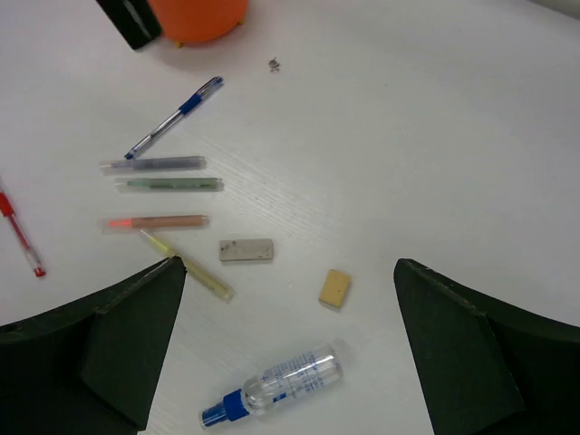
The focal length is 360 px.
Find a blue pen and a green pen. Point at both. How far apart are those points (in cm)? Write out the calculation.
Blue pen: pixel (204, 92), depth ≈ 43.0 cm
Green pen: pixel (128, 185), depth ≈ 39.8 cm
Gap across the image ≈ 13.8 cm
Depth gap = 43.0 - 39.8 = 3.2 cm
Distance = √(gap across the image² + depth gap²) = √(13.8² + 3.2²) = 14.2 cm
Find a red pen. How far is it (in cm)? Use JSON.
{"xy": [33, 260], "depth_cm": 37.5}
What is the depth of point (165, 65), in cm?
45.1
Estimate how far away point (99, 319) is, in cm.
8.7
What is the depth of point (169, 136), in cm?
41.8
